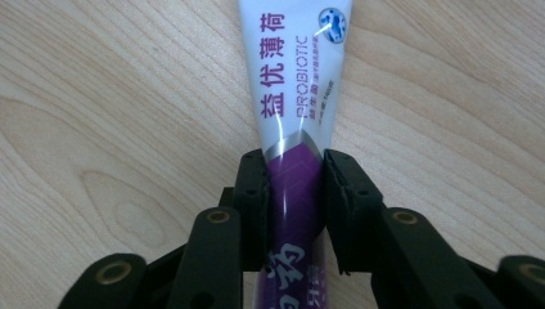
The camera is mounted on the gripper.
1. Does the camera see the purple-and-white toothpaste tube at x=296, y=77 at a greater distance than the spot at pixel x=472, y=192? Answer in JSON.
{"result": false}
2. Distance from the purple-and-white toothpaste tube at x=296, y=77 to the spot at pixel x=108, y=71, in metres? Answer in JSON.
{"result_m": 0.084}
3. Range to the spot at pixel x=372, y=254, in metres? Answer in JSON.
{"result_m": 0.073}
4. How far back from the lens is the spot at pixel x=108, y=71, in metres? Answer in JSON.
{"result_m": 0.117}
5. The spot at pixel x=269, y=174 or the spot at pixel x=528, y=113, farther from camera? Answer in JSON.
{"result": "spot at pixel x=528, y=113"}
6. How much is the distance from the spot at pixel x=372, y=254 to the spot at pixel x=269, y=174, in metres? Answer in JSON.
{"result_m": 0.036}
7. how far away is the spot at pixel x=392, y=41 from the camera in this shot
Answer in metres. Answer in JSON.
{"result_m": 0.115}
8. Can you tell how far the spot at pixel x=409, y=23 is from the camera, in metres? Answer in JSON.
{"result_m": 0.115}
